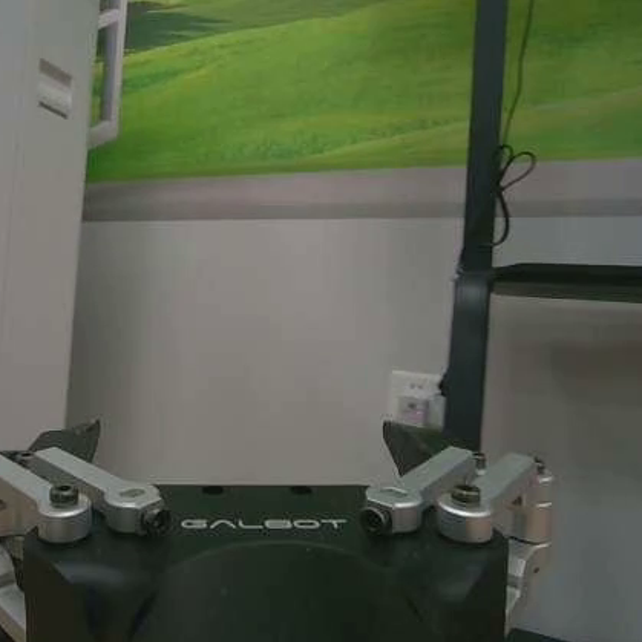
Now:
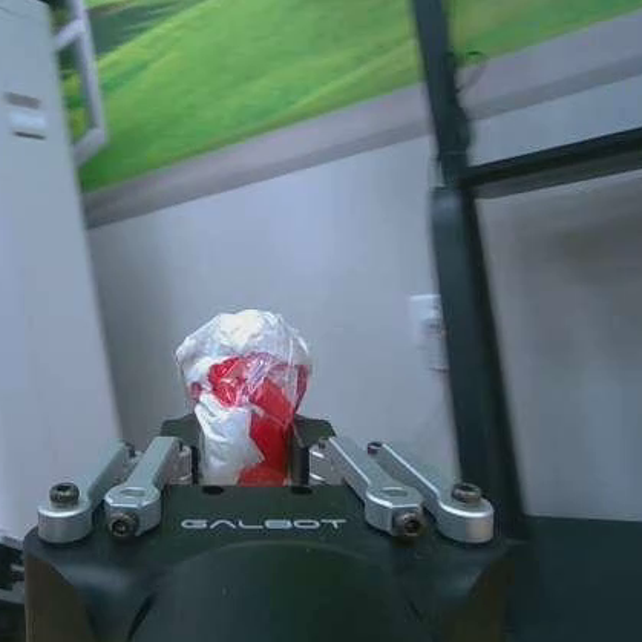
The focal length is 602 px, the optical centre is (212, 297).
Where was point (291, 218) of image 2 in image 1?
[291, 263]
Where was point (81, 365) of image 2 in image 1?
[45, 362]
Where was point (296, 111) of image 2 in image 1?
[322, 160]
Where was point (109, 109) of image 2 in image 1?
[126, 106]
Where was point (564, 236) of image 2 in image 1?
[557, 348]
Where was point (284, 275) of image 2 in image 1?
[269, 318]
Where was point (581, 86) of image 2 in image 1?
[603, 211]
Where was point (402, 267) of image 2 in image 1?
[391, 339]
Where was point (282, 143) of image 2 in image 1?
[300, 187]
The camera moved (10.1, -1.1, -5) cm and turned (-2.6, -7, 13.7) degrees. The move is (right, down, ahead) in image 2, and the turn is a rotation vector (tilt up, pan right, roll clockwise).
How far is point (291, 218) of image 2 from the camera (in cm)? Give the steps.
Same point in image 1: (291, 263)
Lens distortion: small
With the camera's turn undone = (291, 263) rotated by (2.6, 7, -13.7) degrees = (353, 207)
Shift in x = 353 - 291 = 62 px
Pixels from centre = 353 - 212 = 141 px
Depth = (focal length * move right - pixels from centre * move ahead) / shift = (602 * 10.1 - 141 * (-5)) / 62 = (6080.2 - (-705)) / 62 = 6785.2 / 62 = 109.4 cm
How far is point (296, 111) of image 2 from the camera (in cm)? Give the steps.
Same point in image 1: (322, 160)
Lens distortion: small
With the camera's turn undone = (322, 160) rotated by (2.6, 7, -13.7) degrees = (360, 95)
Shift in x = 360 - 296 = 64 px
Pixels from centre = 360 - 212 = 148 px
Depth = (focal length * move right - pixels from centre * move ahead) / shift = (602 * 10.1 - 148 * (-5)) / 64 = (6080.2 - (-740)) / 64 = 6820.2 / 64 = 106.6 cm
